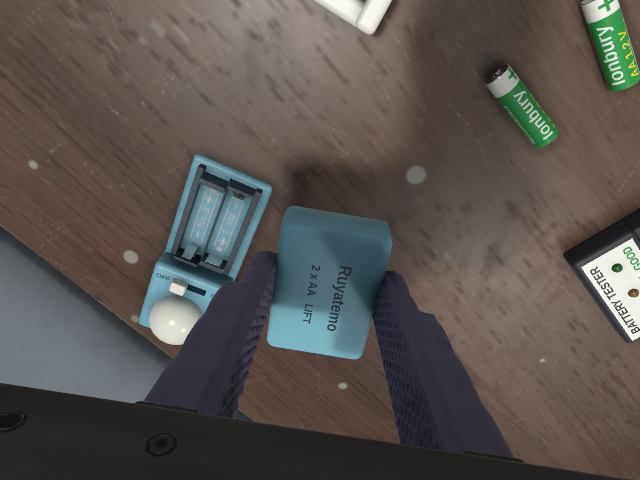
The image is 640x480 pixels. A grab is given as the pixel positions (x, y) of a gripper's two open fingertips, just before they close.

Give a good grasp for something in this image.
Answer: [[490, 129], [548, 81]]

